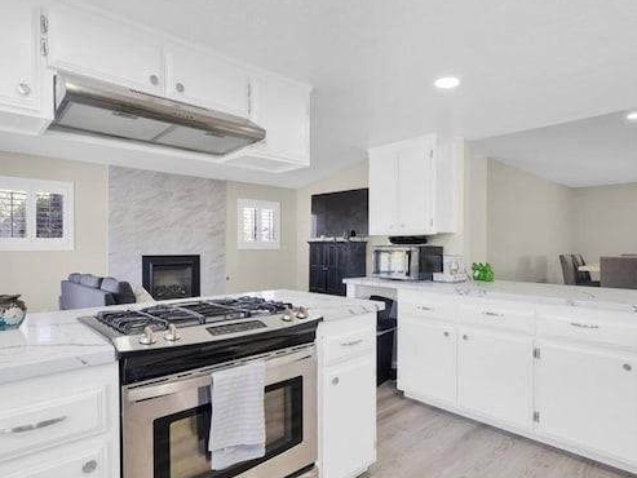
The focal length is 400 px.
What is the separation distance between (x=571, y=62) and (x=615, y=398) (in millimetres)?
1843

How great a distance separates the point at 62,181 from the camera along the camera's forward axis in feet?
16.3

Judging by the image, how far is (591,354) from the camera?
2102 millimetres

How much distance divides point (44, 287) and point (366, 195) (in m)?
3.95

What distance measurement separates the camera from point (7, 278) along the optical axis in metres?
4.61

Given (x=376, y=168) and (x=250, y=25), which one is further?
(x=376, y=168)

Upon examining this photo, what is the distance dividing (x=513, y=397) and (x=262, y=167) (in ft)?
7.15

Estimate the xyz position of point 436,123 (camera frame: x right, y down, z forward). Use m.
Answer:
(0.97, -0.94, 3.20)

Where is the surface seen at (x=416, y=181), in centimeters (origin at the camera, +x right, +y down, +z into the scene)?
(91, -53, 360)

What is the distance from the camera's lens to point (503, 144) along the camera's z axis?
179 inches

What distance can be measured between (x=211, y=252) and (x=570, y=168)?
571 cm

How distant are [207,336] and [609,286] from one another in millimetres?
5079

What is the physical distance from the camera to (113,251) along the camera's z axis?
5226 millimetres

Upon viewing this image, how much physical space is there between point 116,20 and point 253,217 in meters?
4.74

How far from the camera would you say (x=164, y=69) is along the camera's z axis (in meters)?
1.99

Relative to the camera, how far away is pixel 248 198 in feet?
21.2

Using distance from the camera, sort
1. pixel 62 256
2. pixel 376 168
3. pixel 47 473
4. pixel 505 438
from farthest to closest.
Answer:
pixel 62 256
pixel 376 168
pixel 505 438
pixel 47 473

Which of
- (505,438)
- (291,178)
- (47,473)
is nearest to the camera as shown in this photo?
(47,473)

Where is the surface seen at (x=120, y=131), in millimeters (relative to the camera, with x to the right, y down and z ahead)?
(-918, -504, 1965)

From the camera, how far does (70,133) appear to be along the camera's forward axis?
6.39 ft

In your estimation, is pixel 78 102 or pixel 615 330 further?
pixel 615 330

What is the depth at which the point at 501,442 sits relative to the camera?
95.2 inches

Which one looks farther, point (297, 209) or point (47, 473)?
point (297, 209)
